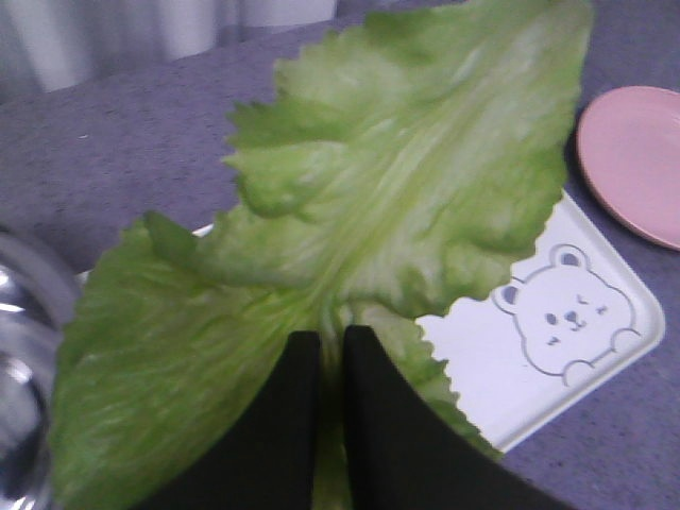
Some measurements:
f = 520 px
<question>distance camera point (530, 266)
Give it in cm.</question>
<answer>46.7 cm.</answer>
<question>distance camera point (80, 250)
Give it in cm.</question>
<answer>42.6 cm.</answer>
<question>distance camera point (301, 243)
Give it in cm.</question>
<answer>11.6 cm.</answer>
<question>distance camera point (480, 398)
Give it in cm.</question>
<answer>40.7 cm.</answer>
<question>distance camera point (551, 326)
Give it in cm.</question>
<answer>44.2 cm.</answer>
